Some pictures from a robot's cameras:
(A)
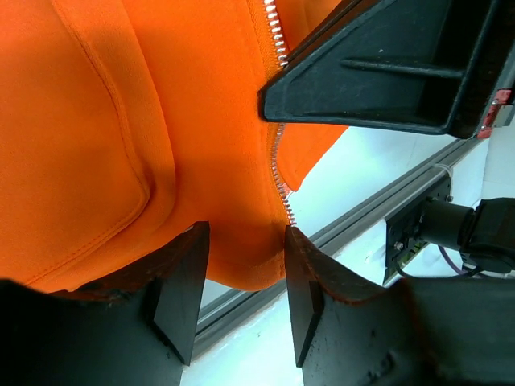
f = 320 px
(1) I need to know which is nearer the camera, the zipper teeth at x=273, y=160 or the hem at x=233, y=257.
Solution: the zipper teeth
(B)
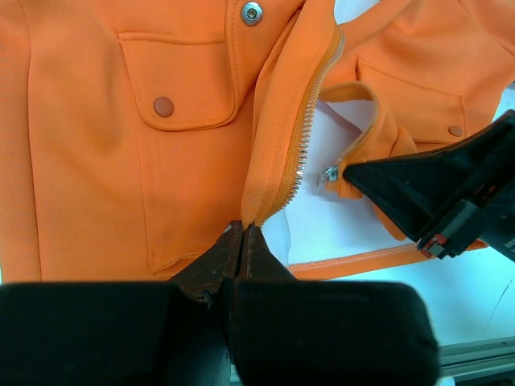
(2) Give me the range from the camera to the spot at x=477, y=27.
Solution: approx. 39.9 centimetres
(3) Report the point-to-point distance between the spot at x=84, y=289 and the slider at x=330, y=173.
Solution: approx. 26.8 centimetres
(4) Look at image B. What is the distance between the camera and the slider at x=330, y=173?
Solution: approx. 28.6 centimetres
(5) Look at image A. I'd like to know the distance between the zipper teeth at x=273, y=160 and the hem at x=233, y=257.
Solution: approx. 5.5 centimetres
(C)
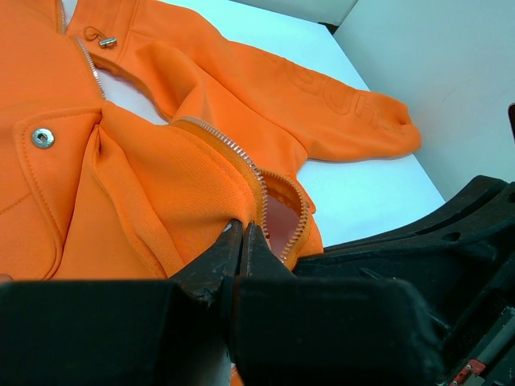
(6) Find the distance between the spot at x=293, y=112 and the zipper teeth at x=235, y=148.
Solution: approx. 42.1 centimetres
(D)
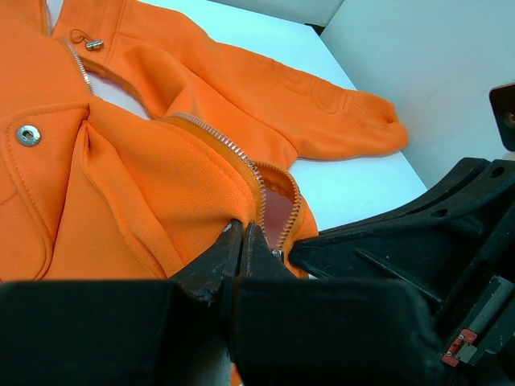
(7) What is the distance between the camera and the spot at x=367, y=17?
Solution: approx. 78.3 centimetres
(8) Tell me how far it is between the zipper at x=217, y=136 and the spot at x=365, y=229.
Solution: approx. 8.9 centimetres
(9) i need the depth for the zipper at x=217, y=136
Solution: approx. 15.3 centimetres
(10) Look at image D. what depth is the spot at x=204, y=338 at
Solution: approx. 5.4 centimetres
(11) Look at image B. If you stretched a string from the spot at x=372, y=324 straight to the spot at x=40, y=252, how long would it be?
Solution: approx. 22.9 centimetres
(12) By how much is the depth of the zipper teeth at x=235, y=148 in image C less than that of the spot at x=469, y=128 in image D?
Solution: 49.4 centimetres
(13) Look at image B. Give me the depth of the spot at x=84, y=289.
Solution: approx. 3.3 centimetres
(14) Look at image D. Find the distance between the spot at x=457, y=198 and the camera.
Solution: approx. 15.9 centimetres
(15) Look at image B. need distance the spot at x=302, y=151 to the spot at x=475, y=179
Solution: approx. 12.1 centimetres
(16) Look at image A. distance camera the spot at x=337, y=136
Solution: approx. 29.4 centimetres
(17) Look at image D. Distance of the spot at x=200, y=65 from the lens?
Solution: approx. 48.5 centimetres
